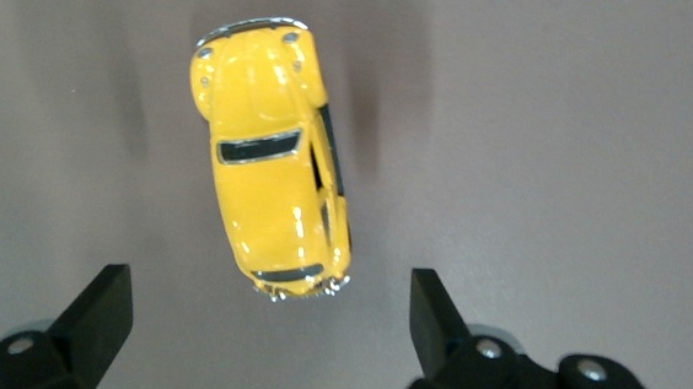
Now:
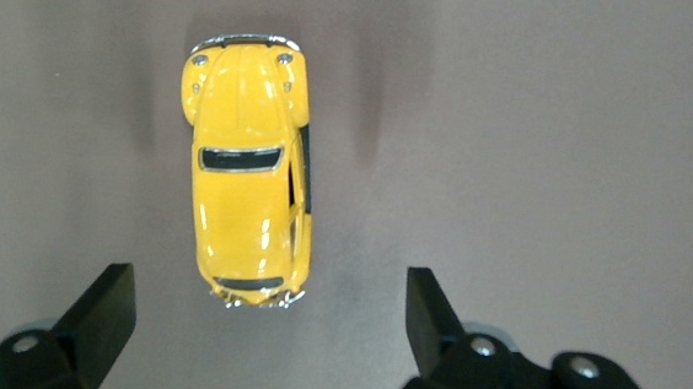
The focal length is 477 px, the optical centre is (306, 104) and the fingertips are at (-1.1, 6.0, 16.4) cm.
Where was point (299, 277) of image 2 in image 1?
[341, 263]
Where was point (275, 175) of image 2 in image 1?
[297, 159]
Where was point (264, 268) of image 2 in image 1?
[304, 256]
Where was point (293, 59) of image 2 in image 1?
[299, 37]
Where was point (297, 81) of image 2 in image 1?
[307, 60]
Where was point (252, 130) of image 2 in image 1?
[267, 117]
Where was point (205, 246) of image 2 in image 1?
[239, 242]
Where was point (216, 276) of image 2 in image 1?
[255, 271]
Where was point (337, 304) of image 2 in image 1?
[384, 289]
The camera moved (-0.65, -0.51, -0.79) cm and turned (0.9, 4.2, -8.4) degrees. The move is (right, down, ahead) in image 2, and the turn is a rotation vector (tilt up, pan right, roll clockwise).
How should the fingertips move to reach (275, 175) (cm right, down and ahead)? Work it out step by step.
Match in image 1: (297, 159)
Lens distortion: small
Without the rotation = (297, 159) rotated by (-0.9, -4.2, 8.4) degrees = (253, 162)
Disparity in x = 253 - 275 = -22 px
Pixels from centre = 253 - 306 = -53 px
Depth = (focal length × move right - pixels from centre × move ahead) / disparity = (477 × (-0.65) - (-53) × (-0.79)) / (-22) = (-310.05 - 41.87) / (-22) = -351.92 / (-22) = 16.0 cm
Right of the camera = (x - centre x) × depth / focal length = (275 - 306) × 16.0 / 477 = -1.0 cm
Down from the camera = (y - centre y) × depth / focal length = (175 - 104) × 16.0 / 477 = 2.4 cm
From the fingertips = (right, down, depth) - fingertips = (-1.0, 2.4, 16.0) - (-1.1, 6.0, 16.4) = (0.1, -3.6, -0.4) cm
Would the fingertips close on that exact spot? no
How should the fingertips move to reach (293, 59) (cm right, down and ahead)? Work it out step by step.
Match in image 1: (299, 37)
Lens distortion: small
Without the rotation = (299, 37) rotated by (-0.9, -4.2, 8.4) degrees = (273, 42)
Disparity in x = 273 - 293 = -20 px
Pixels from centre = 273 - 306 = -33 px
Depth = (focal length × move right - pixels from centre × move ahead) / disparity = (477 × (-0.65) - (-33) × (-0.79)) / (-20) = (-310.05 - 26.07) / (-20) = -336.12 / (-20) = 16.8 cm
Right of the camera = (x - centre x) × depth / focal length = (293 - 306) × 16.8 / 477 = -0.5 cm
Down from the camera = (y - centre y) × depth / focal length = (59 - 104) × 16.8 / 477 = -1.6 cm
From the fingertips = (right, down, depth) - fingertips = (-0.5, -1.6, 16.8) - (-1.1, 6.0, 16.4) = (0.6, -7.6, 0.4) cm
Would the fingertips close on that exact spot? no
